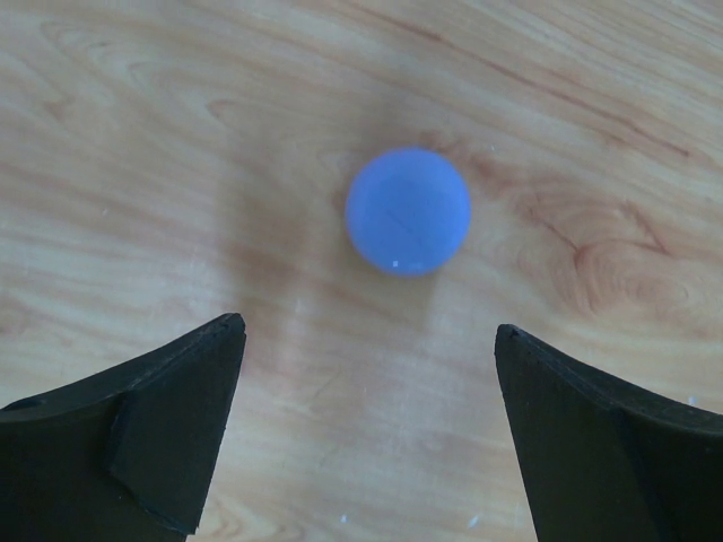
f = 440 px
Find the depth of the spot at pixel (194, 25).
Approx. 165 mm.
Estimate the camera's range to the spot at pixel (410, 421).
Approx. 203 mm.
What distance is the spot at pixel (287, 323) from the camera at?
Approx. 189 mm.
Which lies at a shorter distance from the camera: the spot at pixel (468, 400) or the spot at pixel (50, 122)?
The spot at pixel (50, 122).
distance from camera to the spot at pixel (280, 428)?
Approx. 196 mm.
